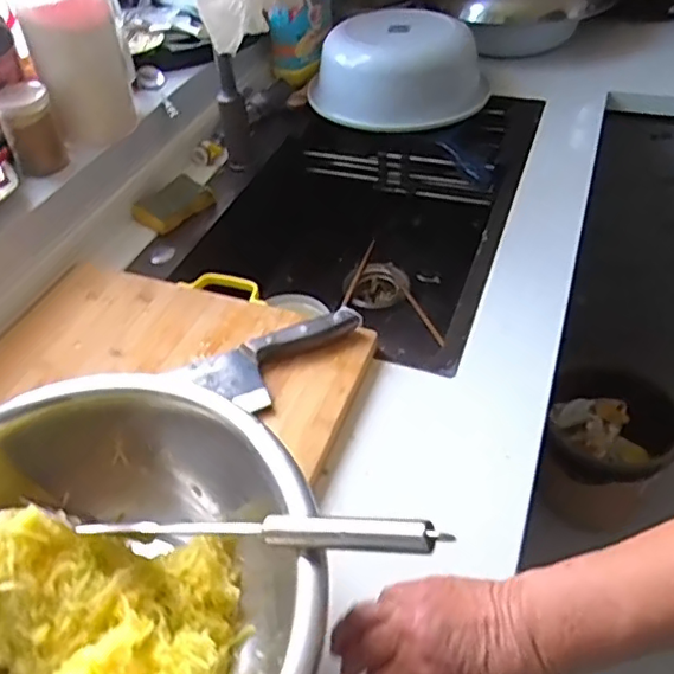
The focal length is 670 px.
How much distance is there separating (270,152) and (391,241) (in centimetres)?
25.8

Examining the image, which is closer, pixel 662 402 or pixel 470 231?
pixel 470 231

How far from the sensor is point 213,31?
31.36 inches

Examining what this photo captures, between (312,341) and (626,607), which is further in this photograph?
(312,341)

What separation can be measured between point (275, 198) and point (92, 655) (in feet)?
2.641

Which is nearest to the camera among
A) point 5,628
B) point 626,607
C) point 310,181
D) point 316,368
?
point 626,607

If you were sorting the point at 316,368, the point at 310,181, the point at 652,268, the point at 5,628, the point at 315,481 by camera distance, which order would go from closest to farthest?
the point at 5,628 < the point at 315,481 < the point at 316,368 < the point at 310,181 < the point at 652,268

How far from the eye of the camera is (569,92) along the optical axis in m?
1.258

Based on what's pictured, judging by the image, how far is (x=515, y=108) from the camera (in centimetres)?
114.4

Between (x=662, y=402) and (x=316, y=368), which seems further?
(x=662, y=402)

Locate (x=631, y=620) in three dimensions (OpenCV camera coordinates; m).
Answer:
(0.160, 0.152, 0.388)

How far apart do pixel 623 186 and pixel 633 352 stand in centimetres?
43.6

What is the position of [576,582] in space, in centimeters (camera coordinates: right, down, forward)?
(13.9, 14.1, 41.2)

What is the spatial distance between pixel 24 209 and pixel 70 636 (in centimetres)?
52.5

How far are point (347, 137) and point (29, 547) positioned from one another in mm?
805

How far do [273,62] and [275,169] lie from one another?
0.769ft

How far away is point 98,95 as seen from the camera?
82.8 centimetres

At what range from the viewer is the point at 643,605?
0.385 metres

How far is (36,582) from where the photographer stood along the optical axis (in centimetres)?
46.4

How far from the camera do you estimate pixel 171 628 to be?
18.92 inches

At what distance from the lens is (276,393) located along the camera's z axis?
66.6cm

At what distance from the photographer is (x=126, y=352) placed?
0.721m

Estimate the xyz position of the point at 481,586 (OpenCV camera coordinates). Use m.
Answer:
(0.093, 0.160, 0.456)
